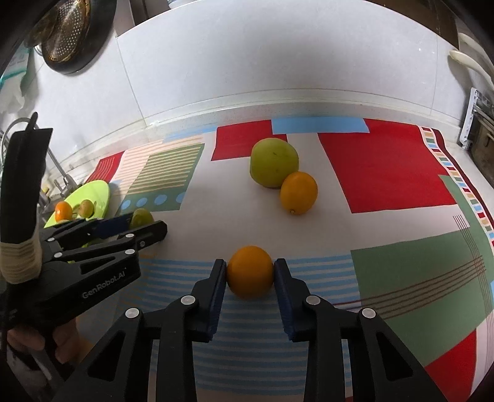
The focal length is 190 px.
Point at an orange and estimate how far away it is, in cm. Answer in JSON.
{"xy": [249, 271], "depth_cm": 10.6}
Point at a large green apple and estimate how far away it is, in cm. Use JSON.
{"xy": [273, 167], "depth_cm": 16.5}
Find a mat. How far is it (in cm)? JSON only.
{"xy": [386, 167], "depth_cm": 19.1}
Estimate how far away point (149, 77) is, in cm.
23.3
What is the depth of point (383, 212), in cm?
15.2
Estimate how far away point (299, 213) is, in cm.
16.0
